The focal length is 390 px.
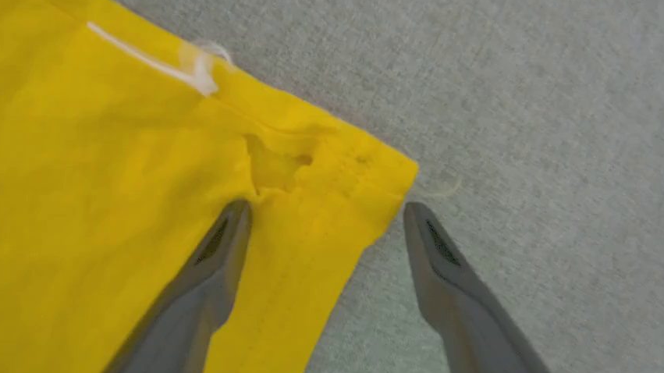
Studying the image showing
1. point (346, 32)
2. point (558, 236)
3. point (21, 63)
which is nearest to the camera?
point (21, 63)

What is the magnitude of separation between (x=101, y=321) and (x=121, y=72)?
0.194 feet

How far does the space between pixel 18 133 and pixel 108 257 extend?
34 millimetres

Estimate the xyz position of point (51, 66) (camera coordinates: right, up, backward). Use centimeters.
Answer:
(-6.2, 2.6, -8.1)

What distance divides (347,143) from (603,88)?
105 mm

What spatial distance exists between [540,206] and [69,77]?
0.141 metres

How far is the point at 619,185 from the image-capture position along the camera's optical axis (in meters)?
0.143

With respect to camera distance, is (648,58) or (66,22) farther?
(648,58)

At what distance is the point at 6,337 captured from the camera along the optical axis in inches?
3.36

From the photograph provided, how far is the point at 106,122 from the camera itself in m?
0.086

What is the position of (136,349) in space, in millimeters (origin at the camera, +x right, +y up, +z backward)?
(-32, -27, -64)

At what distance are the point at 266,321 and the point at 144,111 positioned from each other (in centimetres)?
6.0

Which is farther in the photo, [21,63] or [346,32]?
[346,32]

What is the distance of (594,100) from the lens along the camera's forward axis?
137 millimetres

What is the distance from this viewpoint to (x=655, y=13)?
0.148 meters

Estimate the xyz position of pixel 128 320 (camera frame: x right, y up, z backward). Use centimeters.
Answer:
(-4.9, -3.2, -9.4)

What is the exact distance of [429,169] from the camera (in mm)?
116

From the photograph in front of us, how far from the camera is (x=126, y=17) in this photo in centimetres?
8.4

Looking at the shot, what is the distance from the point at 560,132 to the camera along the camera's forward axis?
5.19 inches

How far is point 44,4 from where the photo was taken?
79 millimetres

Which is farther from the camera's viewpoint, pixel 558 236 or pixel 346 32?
pixel 558 236

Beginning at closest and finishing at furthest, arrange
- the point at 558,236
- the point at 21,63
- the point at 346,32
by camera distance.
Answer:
the point at 21,63
the point at 346,32
the point at 558,236

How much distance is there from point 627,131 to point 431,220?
4.06 inches
